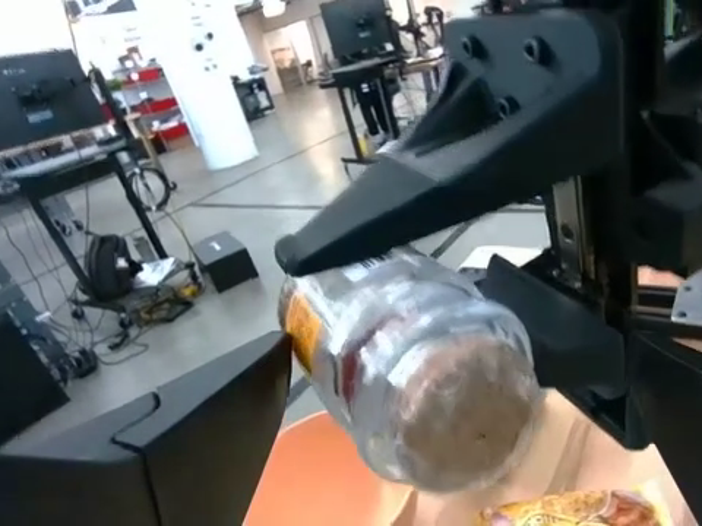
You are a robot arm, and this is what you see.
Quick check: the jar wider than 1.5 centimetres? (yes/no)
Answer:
Yes
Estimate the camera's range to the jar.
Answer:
7.6 centimetres
